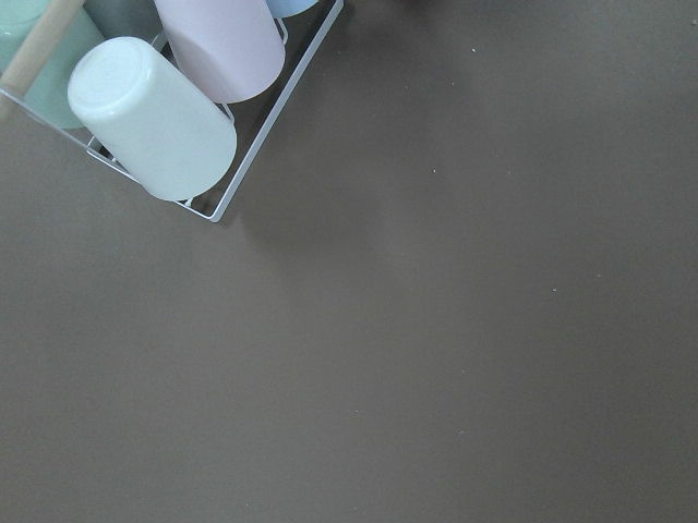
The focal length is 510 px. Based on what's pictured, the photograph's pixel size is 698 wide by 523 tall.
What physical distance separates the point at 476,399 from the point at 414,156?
0.662 ft

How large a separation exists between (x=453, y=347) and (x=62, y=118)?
320 mm

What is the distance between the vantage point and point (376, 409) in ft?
1.308

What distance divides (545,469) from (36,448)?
41.0cm

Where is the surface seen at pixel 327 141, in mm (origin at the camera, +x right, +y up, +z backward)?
(-19, 105, -432)

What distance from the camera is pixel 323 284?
416 mm

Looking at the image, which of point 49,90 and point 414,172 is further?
point 414,172

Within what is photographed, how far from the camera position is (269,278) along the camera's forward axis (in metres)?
0.421

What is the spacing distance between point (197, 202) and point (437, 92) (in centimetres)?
22.4

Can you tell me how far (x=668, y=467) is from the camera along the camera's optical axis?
14.66 inches

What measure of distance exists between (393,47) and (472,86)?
7.7cm

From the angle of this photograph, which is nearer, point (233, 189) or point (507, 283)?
point (507, 283)

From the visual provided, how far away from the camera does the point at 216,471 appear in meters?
0.404

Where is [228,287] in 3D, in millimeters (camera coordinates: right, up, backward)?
(-101, -19, -423)

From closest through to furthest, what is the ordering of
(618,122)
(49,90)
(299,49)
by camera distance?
1. (49,90)
2. (618,122)
3. (299,49)

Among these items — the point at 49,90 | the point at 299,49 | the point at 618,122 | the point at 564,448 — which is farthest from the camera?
the point at 299,49

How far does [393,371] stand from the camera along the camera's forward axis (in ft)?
1.316

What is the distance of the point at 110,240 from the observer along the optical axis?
439 mm

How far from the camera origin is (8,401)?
429mm

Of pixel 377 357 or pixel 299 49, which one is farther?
pixel 299 49

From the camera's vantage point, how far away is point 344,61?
17.33 inches

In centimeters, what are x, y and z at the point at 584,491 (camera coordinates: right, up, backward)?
(17.4, -16.9, -37.6)

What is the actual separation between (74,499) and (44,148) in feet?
0.999
